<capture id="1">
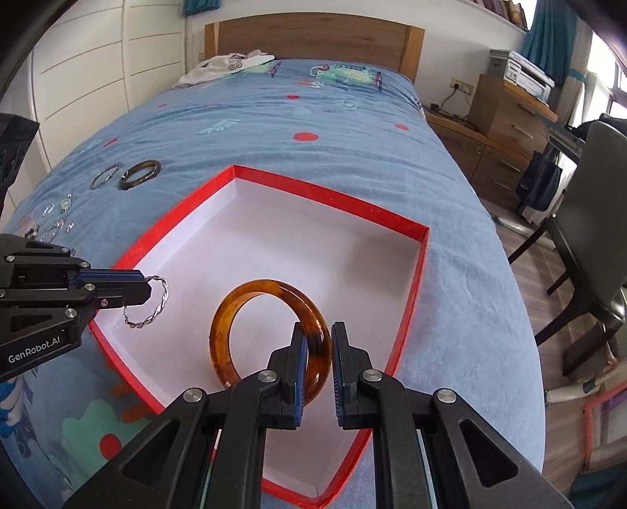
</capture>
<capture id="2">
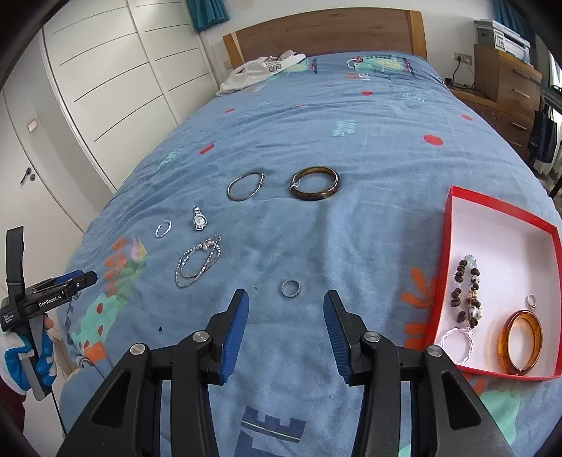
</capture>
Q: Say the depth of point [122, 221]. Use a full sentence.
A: Point [122, 221] sits 43.2 cm from the camera.
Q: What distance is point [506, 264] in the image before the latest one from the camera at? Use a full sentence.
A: The camera is separated from point [506, 264] in the image before the latest one by 24.1 cm.
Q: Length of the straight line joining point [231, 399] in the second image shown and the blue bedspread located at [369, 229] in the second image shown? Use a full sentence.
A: distance from point [231, 399] in the second image shown to the blue bedspread located at [369, 229] in the second image shown is roughly 24.0 cm
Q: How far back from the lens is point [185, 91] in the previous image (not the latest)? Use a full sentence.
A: Point [185, 91] in the previous image (not the latest) is at a depth of 83.1 cm.
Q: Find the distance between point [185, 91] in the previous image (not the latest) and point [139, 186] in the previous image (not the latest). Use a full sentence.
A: Point [139, 186] in the previous image (not the latest) lies at a distance from point [185, 91] in the previous image (not the latest) of about 104.7 cm.
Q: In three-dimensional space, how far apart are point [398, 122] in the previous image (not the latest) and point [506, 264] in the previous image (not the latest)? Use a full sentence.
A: Taking depth into account, point [398, 122] in the previous image (not the latest) and point [506, 264] in the previous image (not the latest) are 51.2 cm apart.
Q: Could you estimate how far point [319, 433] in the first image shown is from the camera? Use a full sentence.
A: The camera sees point [319, 433] in the first image shown at a depth of 11.7 cm.
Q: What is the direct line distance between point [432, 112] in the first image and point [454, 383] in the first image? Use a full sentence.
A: Point [454, 383] in the first image lies at a distance from point [432, 112] in the first image of about 153.1 cm.
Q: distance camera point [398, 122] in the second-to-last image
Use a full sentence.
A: The estimated depth of point [398, 122] in the second-to-last image from the camera is 56.0 cm.
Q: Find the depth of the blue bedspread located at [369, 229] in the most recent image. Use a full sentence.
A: Looking through the camera, the blue bedspread located at [369, 229] in the most recent image is about 24.3 cm away.
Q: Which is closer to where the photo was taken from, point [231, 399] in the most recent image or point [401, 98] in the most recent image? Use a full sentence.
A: Between point [231, 399] in the most recent image and point [401, 98] in the most recent image, the one closer to the camera is point [231, 399] in the most recent image.
